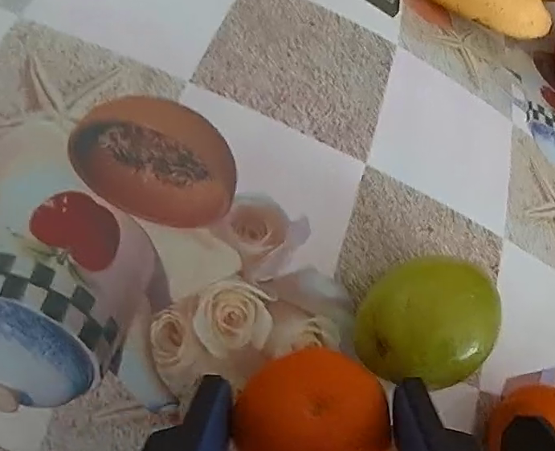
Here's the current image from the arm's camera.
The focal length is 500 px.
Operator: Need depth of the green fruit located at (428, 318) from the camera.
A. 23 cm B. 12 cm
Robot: B
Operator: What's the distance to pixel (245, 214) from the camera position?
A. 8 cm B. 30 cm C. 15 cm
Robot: C
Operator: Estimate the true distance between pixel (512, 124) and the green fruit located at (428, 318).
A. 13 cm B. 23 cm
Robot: A
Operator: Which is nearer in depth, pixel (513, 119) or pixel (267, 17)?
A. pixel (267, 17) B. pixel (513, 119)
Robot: A
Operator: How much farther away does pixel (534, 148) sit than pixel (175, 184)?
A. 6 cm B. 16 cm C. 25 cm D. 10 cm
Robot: A
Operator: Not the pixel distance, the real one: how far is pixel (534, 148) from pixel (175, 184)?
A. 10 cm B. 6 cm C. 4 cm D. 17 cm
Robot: D
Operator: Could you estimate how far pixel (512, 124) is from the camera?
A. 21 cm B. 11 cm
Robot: A
